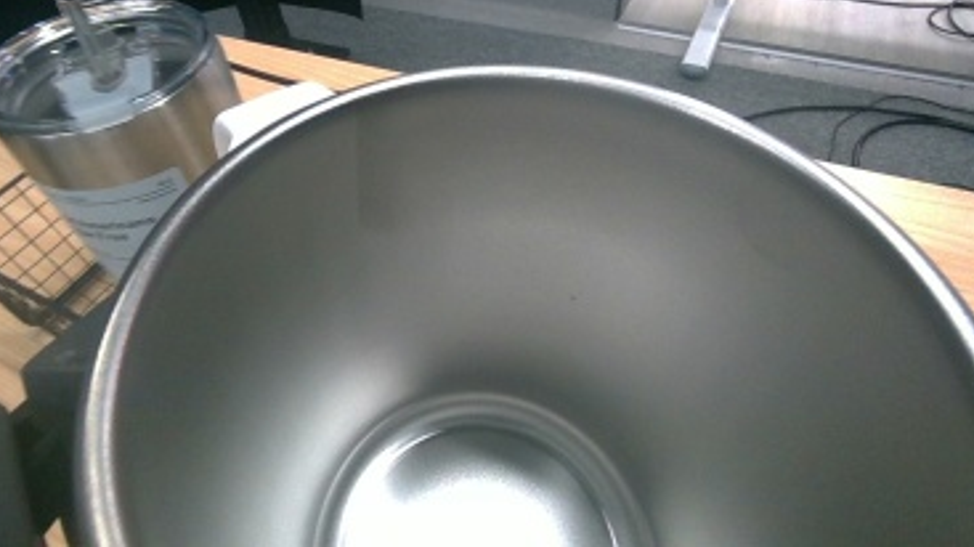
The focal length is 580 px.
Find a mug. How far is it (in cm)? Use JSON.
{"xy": [99, 110], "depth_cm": 19.5}
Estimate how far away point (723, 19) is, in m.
1.586
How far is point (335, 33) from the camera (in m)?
1.792
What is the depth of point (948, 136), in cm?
131.2
